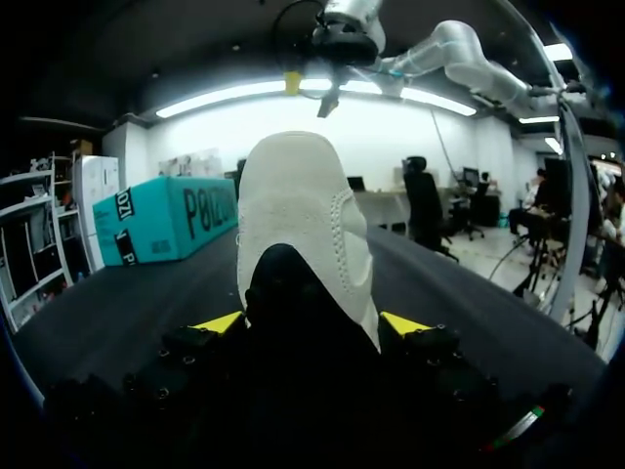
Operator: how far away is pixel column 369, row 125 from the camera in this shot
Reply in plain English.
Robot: Around 2.98 metres.
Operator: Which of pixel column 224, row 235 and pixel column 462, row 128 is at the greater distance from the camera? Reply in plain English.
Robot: It would be pixel column 462, row 128.
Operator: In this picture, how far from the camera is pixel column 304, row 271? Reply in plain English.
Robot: Somewhere near 0.08 metres.
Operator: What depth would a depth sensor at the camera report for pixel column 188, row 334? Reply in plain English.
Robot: I'd say 0.07 metres.
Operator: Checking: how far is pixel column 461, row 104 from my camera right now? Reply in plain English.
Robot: About 2.51 metres from the camera.
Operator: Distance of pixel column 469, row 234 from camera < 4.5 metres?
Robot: yes
